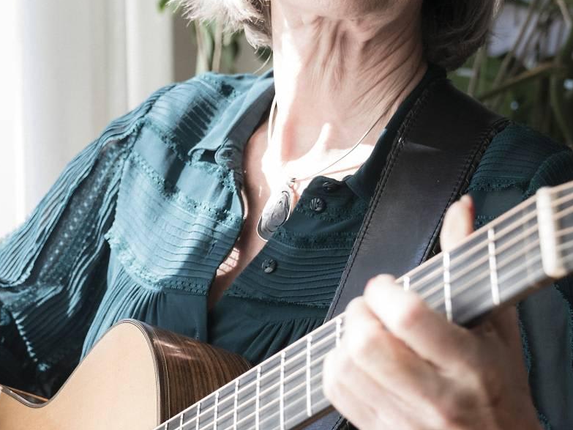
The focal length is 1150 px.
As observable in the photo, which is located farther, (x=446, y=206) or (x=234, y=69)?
(x=234, y=69)

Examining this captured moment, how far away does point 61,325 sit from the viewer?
130 cm

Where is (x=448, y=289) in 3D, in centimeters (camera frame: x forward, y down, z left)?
(72, 5, -10)

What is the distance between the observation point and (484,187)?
1048 mm

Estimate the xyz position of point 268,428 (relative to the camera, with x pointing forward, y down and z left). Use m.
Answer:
(0.81, 0.15, 0.01)

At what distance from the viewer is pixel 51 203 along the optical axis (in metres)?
1.31

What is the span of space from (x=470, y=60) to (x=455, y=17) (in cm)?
88

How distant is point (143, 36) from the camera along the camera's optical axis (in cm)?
220

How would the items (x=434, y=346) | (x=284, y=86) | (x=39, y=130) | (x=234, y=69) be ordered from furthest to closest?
(x=234, y=69) → (x=39, y=130) → (x=284, y=86) → (x=434, y=346)

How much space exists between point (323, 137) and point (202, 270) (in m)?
0.20

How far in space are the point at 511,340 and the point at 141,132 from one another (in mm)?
671

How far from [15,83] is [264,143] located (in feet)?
1.84

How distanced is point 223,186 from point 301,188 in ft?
0.28

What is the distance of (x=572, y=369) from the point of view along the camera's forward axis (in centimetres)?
92

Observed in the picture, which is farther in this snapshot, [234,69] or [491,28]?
[234,69]

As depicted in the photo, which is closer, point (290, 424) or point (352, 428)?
point (290, 424)

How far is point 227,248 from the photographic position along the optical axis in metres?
1.14

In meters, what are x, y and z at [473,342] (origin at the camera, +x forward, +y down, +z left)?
(0.69, 0.07, -0.11)

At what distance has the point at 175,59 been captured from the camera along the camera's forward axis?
2574 mm

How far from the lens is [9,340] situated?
131 centimetres

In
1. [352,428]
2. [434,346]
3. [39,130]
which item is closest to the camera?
[434,346]

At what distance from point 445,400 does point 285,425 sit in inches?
5.7

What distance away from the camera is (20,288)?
129cm
